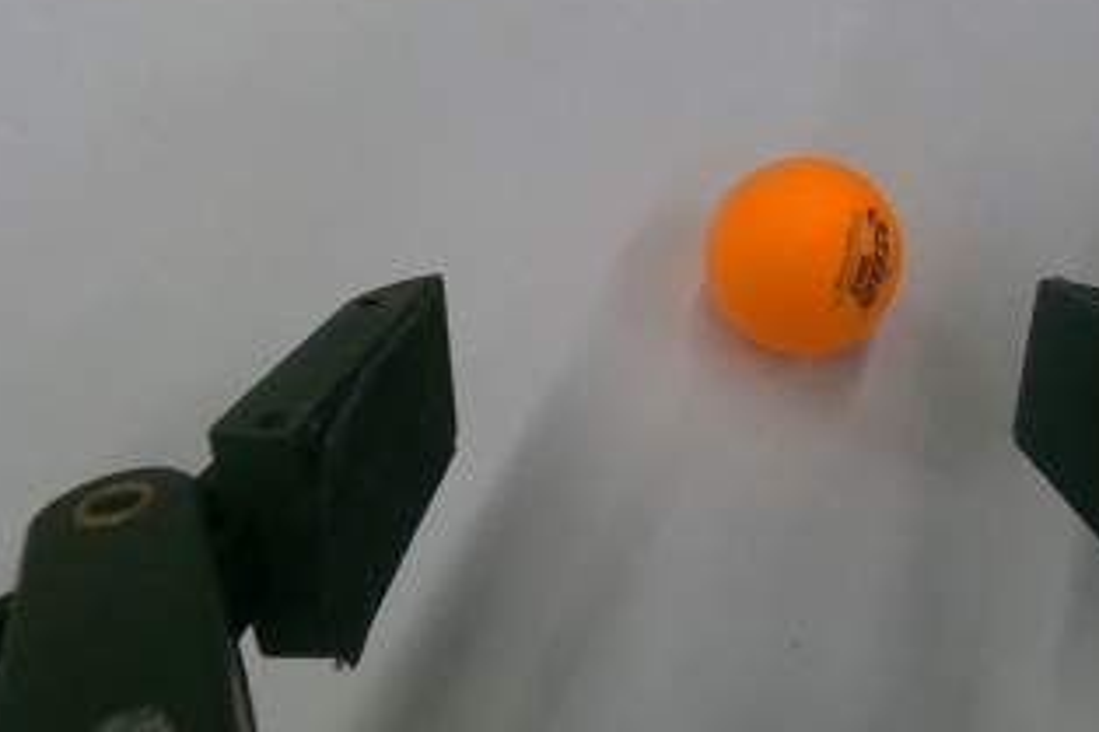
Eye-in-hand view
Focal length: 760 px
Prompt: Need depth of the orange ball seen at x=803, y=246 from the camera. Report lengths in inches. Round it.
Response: 6 inches

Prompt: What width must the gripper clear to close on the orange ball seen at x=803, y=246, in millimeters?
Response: 37 millimeters

